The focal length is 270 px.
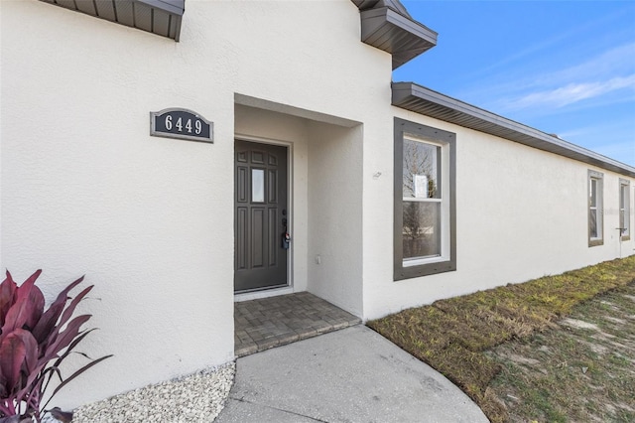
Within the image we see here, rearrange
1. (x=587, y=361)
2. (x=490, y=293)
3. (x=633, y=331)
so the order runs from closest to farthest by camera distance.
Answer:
(x=587, y=361), (x=633, y=331), (x=490, y=293)

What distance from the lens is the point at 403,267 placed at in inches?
149

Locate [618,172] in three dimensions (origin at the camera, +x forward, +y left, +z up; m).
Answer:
(8.66, -9.69, 1.26)

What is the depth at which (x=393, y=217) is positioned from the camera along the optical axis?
3.69m

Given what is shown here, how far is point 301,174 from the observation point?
172 inches

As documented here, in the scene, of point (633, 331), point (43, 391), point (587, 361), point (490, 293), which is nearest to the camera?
point (43, 391)

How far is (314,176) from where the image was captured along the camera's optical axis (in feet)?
14.1

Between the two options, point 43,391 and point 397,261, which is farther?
point 397,261

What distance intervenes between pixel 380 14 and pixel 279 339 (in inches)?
153

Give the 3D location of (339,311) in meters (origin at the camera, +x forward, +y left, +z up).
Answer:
(3.64, -0.30, -1.35)

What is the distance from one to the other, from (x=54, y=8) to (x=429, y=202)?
15.2 ft

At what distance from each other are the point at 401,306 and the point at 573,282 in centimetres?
462

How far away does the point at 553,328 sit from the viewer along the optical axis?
3543 mm

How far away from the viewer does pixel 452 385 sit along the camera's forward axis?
2320mm

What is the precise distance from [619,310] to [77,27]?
754 centimetres

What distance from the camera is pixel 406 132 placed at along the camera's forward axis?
12.6 feet

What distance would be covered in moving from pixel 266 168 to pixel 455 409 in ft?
11.9

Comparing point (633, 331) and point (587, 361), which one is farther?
point (633, 331)

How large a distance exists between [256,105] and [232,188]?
98 cm

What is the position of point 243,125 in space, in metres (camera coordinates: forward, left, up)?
(3.92, 1.08, 1.25)

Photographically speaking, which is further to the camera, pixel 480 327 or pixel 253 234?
pixel 253 234

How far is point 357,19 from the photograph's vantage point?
3.42 m

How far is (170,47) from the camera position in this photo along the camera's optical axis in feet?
7.56
